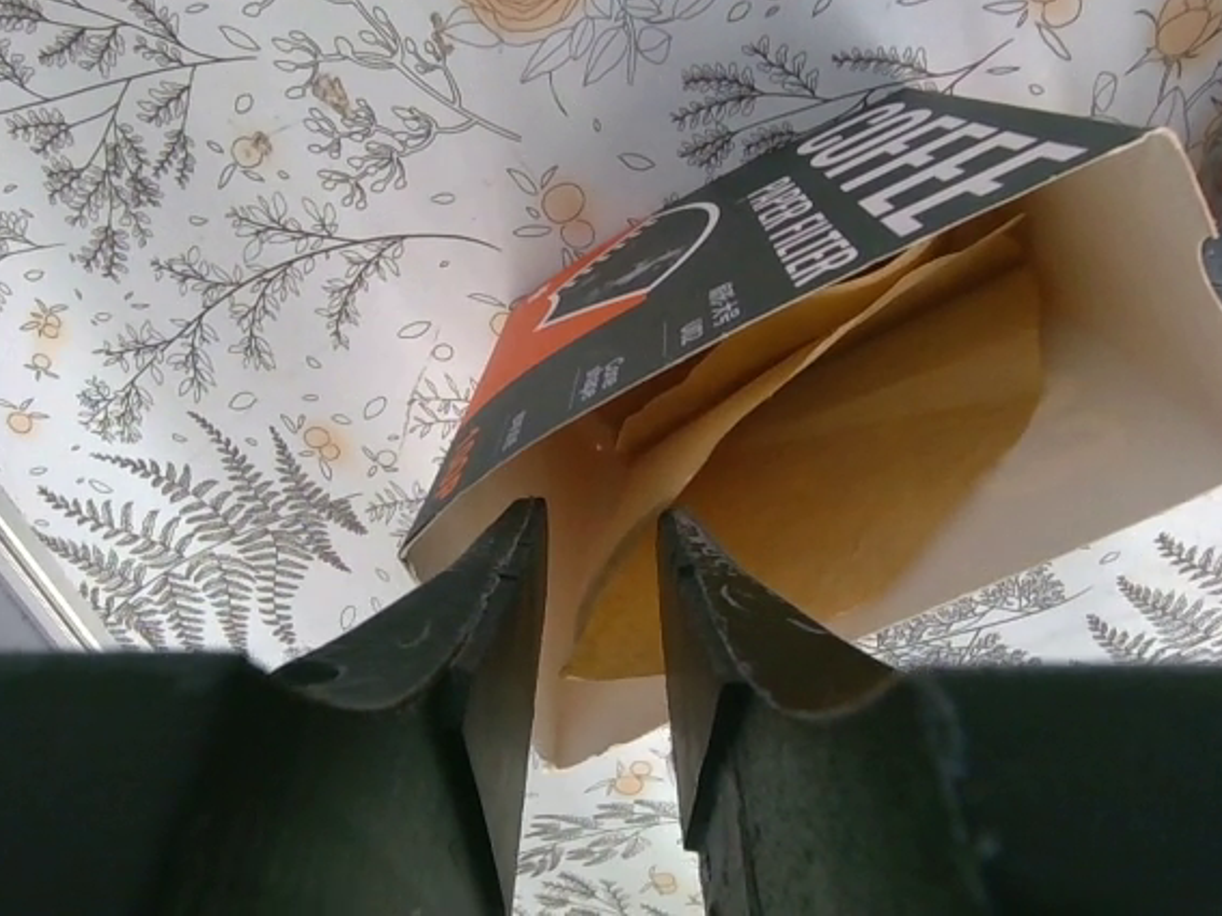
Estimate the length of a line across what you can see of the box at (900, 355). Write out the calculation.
Real size ~ 13.0 cm
Edge pixels: (412, 566), (1210, 223)
Apparent size = sqrt((1210 - 412)**2 + (566 - 223)**2) = 869 px
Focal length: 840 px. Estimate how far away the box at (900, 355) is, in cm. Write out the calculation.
Depth = focal length * real size / apparent size = 840 * 13.0 / 869 = 12.6 cm
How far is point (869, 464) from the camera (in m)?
0.171
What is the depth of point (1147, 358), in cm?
14.0
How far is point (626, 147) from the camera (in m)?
0.238
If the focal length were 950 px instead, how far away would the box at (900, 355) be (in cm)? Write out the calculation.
Depth = focal length * real size / apparent size = 950 * 13.0 / 869 = 14.2 cm
